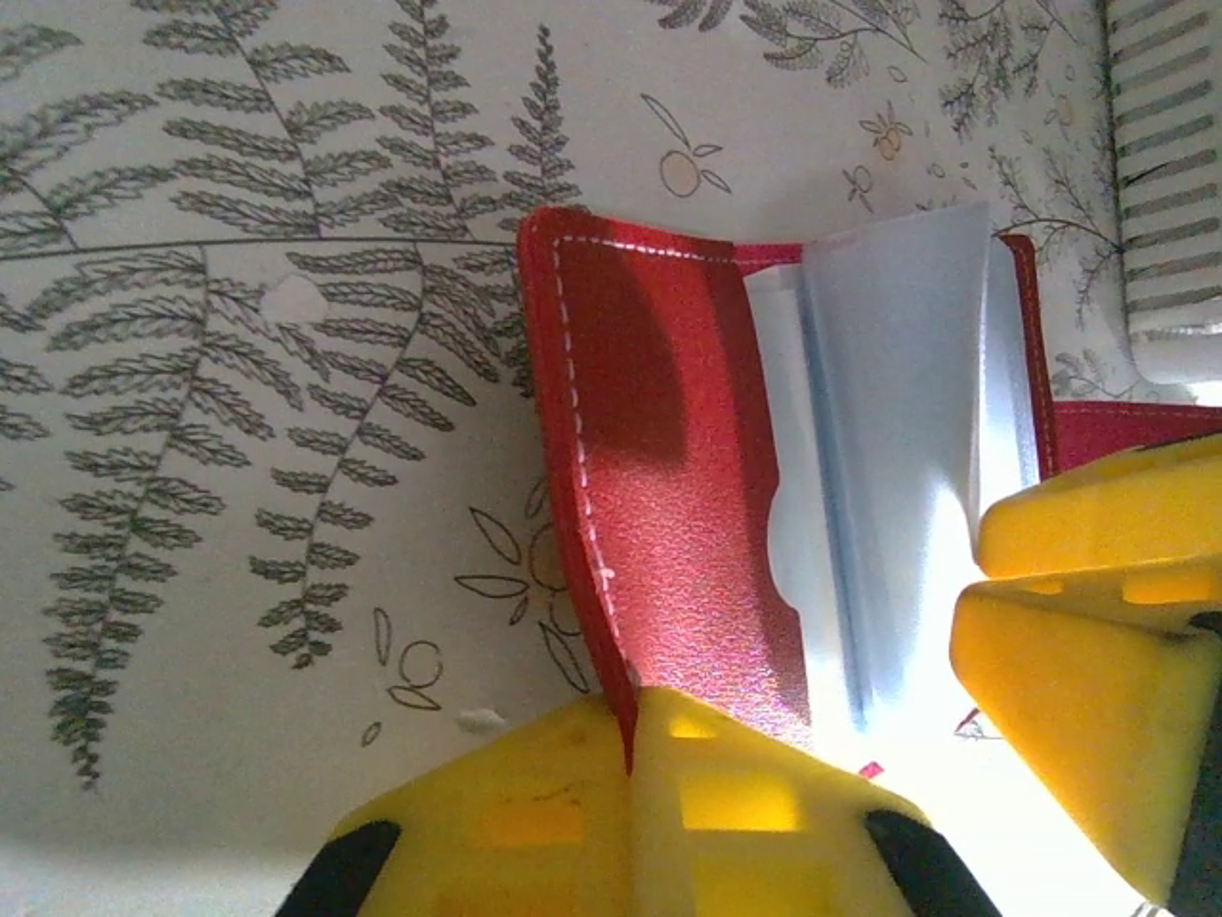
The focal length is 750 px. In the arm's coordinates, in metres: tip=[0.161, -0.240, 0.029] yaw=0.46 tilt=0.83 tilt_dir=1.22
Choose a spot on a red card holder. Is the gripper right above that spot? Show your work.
Red card holder: at (659, 449)
Going straight down, the gripper lands at: (561, 707)
Error right in the picture: about 0.012 m
Error up in the picture: about 0.038 m
Picture right, in the arm's axes = (cos(yaw), sin(yaw)) = (cos(0.46), sin(0.46)) = (0.896, 0.444)
Picture up, in the arm's axes = (-sin(yaw), cos(yaw)) = (-0.444, 0.896)
Move = error right * picture right + error up * picture up = 0.012 * (0.896, 0.444) + 0.038 * (-0.444, 0.896) = (-0.006, 0.039) m
Goal = tip + move = (0.161, -0.240) + (-0.006, 0.039) = (0.155, -0.201) m
Distance to move = sqrt((-0.006)^2 + 0.039^2) = 0.039 m
Lined up (within 0.02 m)? 0.039 >= 0.02, so no
